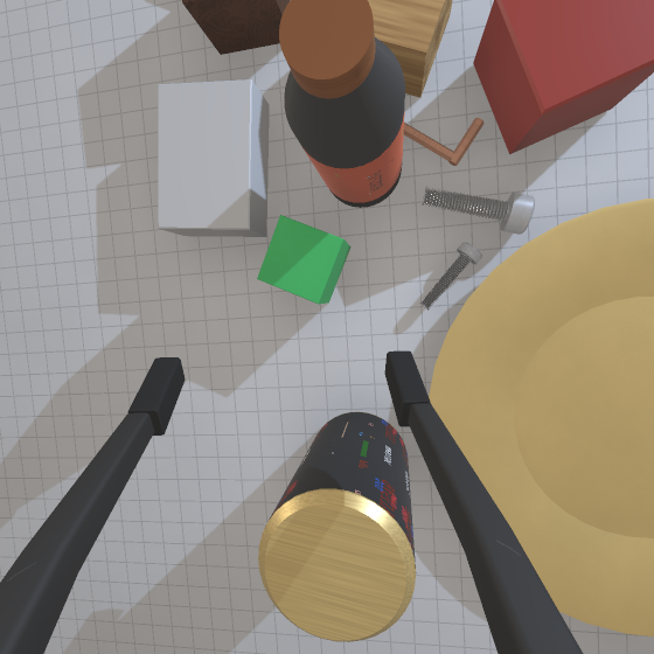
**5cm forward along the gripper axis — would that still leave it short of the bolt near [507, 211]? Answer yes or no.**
yes

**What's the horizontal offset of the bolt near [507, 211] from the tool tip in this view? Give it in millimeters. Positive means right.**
+128

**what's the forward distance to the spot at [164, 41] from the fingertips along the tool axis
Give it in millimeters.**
219

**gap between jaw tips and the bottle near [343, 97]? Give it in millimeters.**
102

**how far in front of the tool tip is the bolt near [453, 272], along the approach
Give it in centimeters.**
9.8

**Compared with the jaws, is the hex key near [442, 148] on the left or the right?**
right

